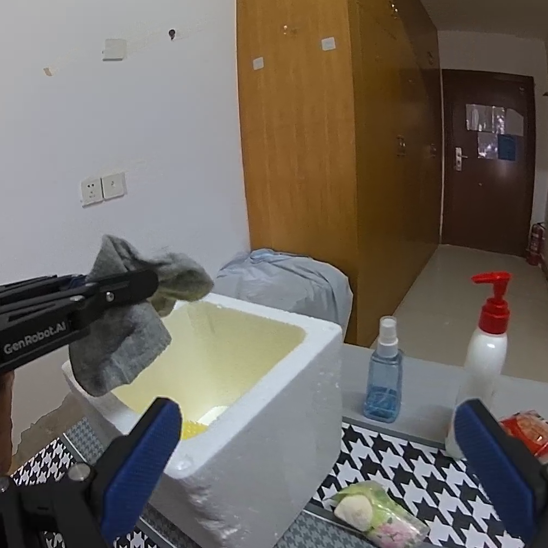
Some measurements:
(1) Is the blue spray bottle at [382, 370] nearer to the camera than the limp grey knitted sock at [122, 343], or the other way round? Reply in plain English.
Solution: Comparing the limp grey knitted sock at [122, 343] with the blue spray bottle at [382, 370], the nearer to the camera is the limp grey knitted sock.
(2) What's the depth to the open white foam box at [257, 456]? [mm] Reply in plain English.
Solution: Seen from the camera, the open white foam box at [257, 456] lies at a depth of 185 mm.
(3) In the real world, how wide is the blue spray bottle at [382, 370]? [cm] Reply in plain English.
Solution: To fit around the blue spray bottle at [382, 370], the fingers should spread 3.9 cm.
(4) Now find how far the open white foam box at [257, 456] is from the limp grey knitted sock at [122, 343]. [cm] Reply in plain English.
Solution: Straight-line distance, the limp grey knitted sock at [122, 343] to the open white foam box at [257, 456]: 10.8 cm.
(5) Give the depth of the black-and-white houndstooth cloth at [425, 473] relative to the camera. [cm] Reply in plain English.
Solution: The camera sees the black-and-white houndstooth cloth at [425, 473] at a depth of 30.0 cm.
